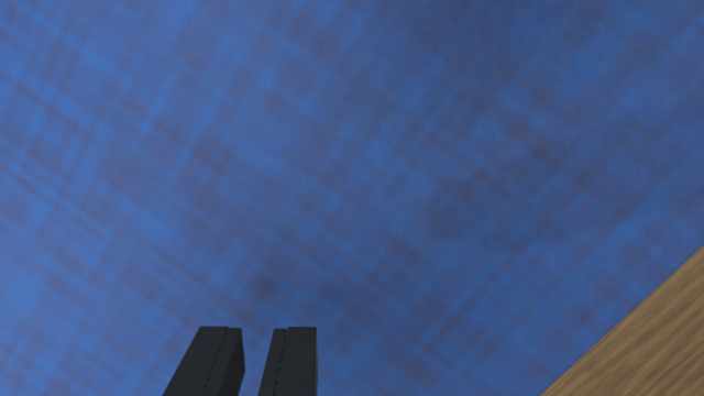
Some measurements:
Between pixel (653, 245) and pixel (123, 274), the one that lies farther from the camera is pixel (123, 274).
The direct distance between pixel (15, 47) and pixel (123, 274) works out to 5.2 cm.
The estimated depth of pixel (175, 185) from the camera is 10.8 cm.
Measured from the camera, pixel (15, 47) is 10.5 cm away.
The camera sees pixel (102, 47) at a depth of 10.2 cm.
